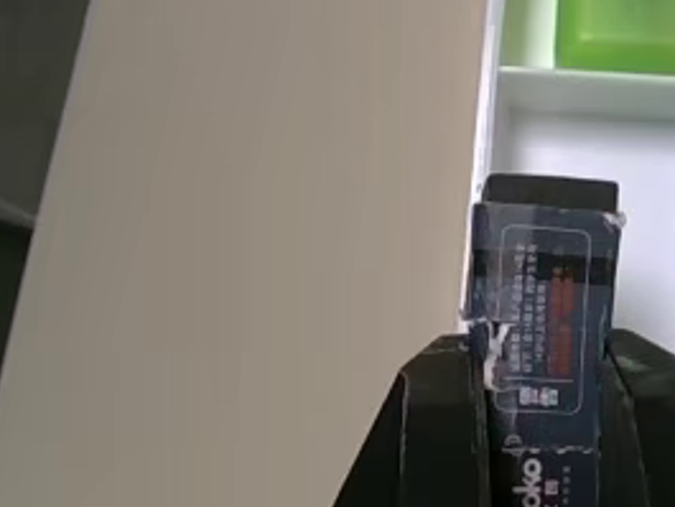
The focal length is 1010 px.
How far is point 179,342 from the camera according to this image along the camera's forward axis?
0.162 metres

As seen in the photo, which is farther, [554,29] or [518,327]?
[554,29]

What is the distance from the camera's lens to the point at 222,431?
0.158 meters

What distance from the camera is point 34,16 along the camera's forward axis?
103.5 centimetres

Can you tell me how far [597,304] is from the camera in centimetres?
10.8

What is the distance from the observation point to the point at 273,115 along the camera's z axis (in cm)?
16.7

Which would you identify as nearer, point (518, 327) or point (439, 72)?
point (518, 327)

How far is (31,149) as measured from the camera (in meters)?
1.000

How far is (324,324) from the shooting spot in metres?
0.159

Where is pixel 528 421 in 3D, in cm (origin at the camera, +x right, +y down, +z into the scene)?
(2.1, 1.8, 10.6)

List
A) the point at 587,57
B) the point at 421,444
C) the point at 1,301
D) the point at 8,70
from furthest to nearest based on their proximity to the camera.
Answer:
the point at 8,70 > the point at 1,301 > the point at 587,57 > the point at 421,444

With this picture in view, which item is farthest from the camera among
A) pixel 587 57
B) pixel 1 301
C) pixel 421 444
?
pixel 1 301

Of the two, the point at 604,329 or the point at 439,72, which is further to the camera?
the point at 439,72

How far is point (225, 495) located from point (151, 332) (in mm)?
28

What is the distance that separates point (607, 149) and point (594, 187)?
1.89 inches

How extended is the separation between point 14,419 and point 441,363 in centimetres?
8.6

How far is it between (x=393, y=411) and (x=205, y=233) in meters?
0.072

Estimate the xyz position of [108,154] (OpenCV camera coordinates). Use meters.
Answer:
(-0.037, -0.016, 0.171)

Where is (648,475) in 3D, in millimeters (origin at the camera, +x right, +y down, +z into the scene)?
(28, 20, 88)

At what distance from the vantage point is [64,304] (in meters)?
0.167

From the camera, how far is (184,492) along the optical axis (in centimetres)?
15.7

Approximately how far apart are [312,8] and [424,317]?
55 millimetres

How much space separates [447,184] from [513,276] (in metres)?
0.053
